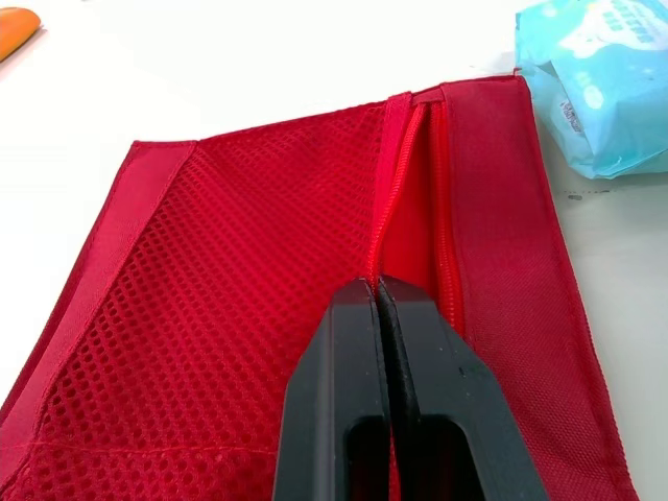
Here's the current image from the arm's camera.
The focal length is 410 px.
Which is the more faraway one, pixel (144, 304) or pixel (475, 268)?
Pixel (144, 304)

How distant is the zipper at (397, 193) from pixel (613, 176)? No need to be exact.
0.06 meters

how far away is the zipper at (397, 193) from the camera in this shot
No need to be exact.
0.13 meters

